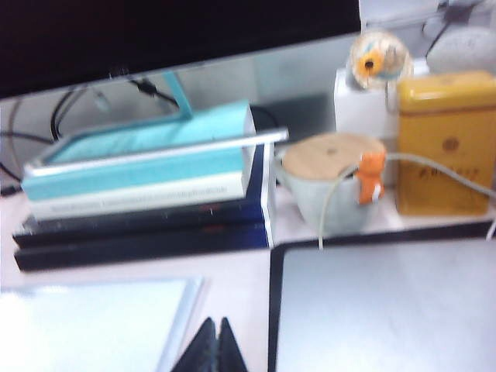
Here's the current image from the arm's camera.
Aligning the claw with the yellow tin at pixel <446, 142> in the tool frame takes 18 cm right and 6 cm down.
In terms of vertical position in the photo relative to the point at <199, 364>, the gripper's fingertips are further up.
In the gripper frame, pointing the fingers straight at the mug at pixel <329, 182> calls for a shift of 8 cm right and 9 cm down.
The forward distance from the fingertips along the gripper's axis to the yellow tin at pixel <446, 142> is 24 cm.
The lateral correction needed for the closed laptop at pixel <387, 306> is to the right.
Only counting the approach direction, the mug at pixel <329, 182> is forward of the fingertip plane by 22 cm.
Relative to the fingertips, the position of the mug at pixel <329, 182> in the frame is higher.
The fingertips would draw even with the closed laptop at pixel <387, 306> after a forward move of 11 cm.
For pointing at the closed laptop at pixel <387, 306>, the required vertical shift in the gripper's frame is down.
